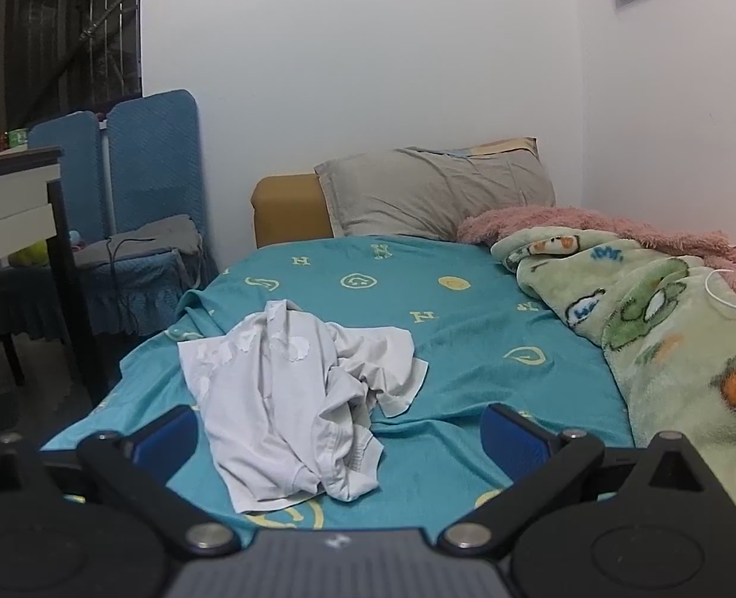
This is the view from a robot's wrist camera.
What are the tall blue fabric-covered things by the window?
Chairs with blue covers

Is the separation between the pink blanket near [665, 239] and the camera under 500 millimetres?
No.

How far from the camera would you say the green cartoon blanket near [690, 351] is (millimeters)?
Estimated at 364 millimetres.

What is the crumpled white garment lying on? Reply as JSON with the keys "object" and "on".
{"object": "white garment", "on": "teal bed sheet"}

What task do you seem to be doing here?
I seem to be about to pick up or fold the crumpled white garment on the bed.

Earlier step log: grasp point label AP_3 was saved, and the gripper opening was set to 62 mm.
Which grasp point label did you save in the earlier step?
The grasp point label I saved was AP_3.

